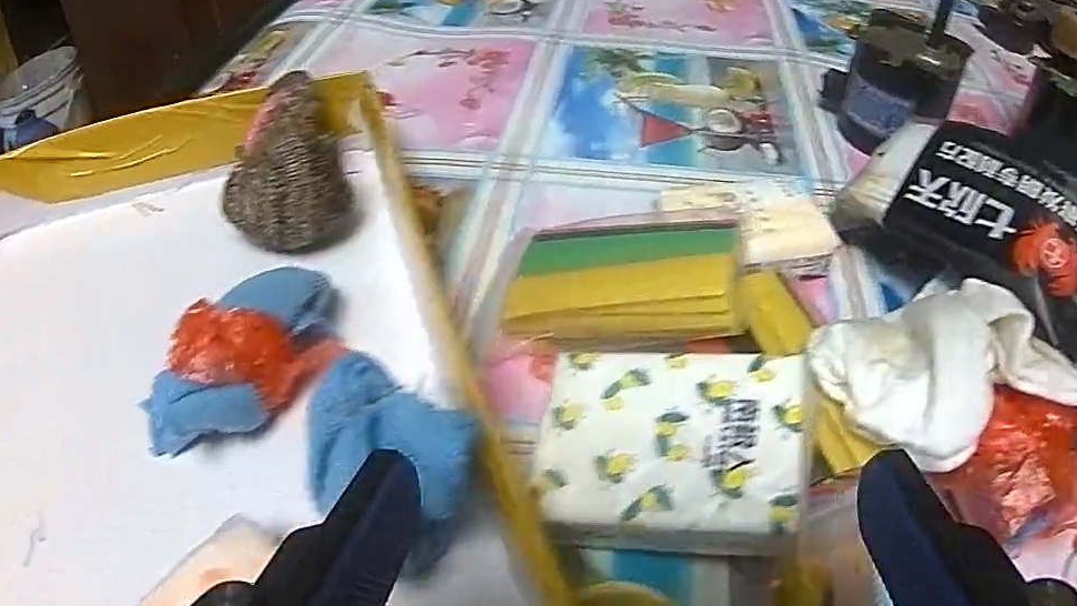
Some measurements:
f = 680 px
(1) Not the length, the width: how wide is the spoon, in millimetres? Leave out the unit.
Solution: Not in view.
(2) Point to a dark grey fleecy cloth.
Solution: Not visible.
(3) Could you estimate how far the lemon-print tissue pack is from the camera, in millimetres? Leave out the unit.
Solution: 169
